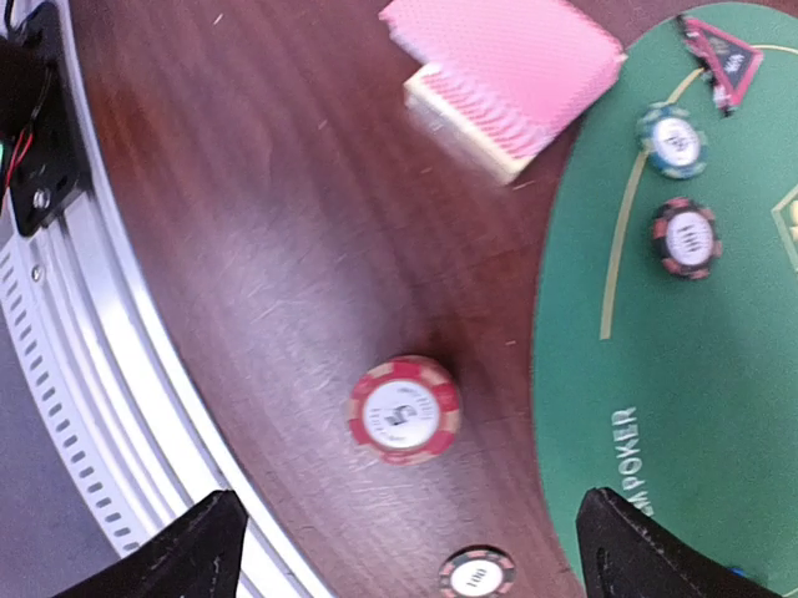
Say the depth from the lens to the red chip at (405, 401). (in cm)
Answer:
Its depth is about 14.9 centimeters.
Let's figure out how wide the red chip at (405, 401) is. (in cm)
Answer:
Looks like 4.2 centimeters.
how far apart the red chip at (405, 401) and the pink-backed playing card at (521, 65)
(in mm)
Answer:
Just about 144 millimeters.
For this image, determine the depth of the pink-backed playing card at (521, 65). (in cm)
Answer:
Depth: 15.6 centimeters.
